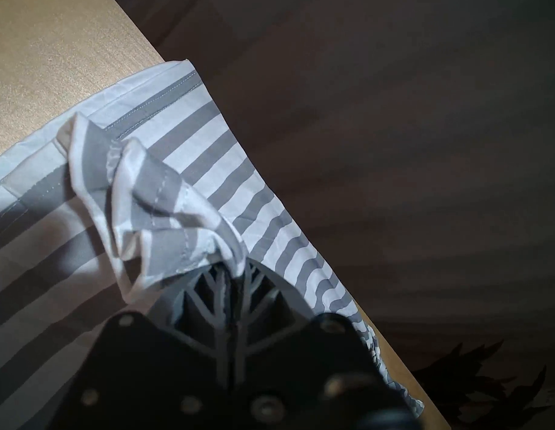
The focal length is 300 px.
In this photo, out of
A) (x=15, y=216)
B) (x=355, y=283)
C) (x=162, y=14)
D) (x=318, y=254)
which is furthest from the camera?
(x=355, y=283)

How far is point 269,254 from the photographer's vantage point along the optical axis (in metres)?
0.273

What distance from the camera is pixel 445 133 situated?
698 mm

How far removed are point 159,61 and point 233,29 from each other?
610 mm

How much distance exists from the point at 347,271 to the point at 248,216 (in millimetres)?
1079

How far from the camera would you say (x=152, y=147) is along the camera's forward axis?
20.1 cm

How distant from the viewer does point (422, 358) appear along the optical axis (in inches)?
57.21

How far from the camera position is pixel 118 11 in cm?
19.6

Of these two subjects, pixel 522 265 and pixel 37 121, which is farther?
pixel 522 265

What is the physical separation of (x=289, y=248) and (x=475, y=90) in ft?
1.955

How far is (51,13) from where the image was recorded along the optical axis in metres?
0.156

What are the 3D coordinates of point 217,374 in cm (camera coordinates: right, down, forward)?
(-1.3, 3.5, 6.4)

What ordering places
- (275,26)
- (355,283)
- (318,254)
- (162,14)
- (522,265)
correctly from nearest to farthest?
(318,254), (275,26), (162,14), (522,265), (355,283)

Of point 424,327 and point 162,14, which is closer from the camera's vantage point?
point 162,14

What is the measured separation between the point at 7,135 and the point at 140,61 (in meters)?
0.116

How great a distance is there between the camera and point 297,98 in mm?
798

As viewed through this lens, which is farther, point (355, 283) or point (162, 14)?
point (355, 283)

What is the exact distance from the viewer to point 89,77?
0.176m

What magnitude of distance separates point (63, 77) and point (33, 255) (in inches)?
4.68

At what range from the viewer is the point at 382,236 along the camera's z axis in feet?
3.407

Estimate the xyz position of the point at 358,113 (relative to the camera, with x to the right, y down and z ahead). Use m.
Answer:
(0.216, -0.260, 0.758)

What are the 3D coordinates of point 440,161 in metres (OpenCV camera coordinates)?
(0.420, -0.130, 0.754)

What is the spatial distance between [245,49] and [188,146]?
0.655 m
